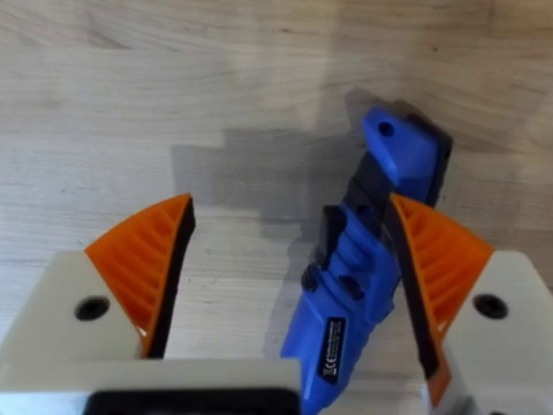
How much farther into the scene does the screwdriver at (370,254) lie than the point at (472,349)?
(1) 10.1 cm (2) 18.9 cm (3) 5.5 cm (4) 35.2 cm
1
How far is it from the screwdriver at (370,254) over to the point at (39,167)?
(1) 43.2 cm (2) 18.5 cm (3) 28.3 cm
2
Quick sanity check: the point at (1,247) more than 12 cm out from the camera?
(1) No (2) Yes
2
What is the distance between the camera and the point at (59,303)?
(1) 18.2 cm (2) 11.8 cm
2
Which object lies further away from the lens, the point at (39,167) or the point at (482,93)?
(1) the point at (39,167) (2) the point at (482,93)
1
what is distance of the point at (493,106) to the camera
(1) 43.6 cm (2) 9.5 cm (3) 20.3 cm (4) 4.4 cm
3
